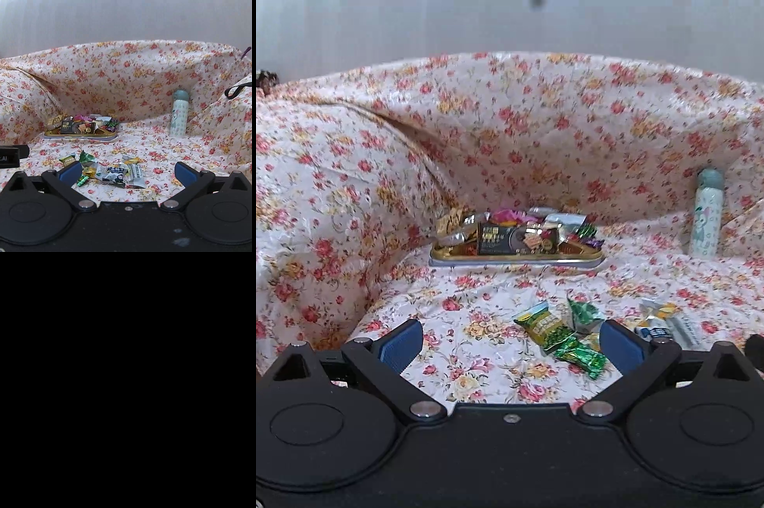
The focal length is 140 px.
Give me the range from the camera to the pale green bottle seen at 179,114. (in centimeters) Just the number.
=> 53.6
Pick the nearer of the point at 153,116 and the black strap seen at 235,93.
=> black strap seen at 235,93
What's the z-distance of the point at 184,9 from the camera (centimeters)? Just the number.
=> 45.7
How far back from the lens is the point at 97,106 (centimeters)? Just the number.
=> 66.4
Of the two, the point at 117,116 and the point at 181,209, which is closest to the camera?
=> point at 181,209
